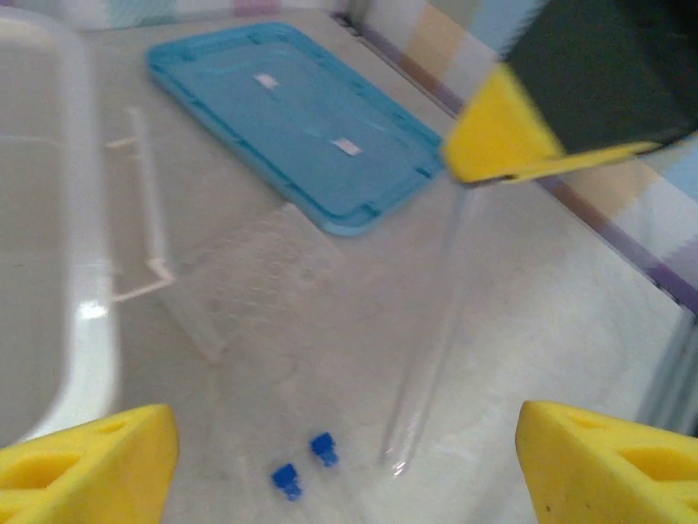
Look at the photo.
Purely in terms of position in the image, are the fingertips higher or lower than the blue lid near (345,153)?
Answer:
lower
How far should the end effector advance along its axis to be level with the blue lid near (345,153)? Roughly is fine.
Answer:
about 43 cm
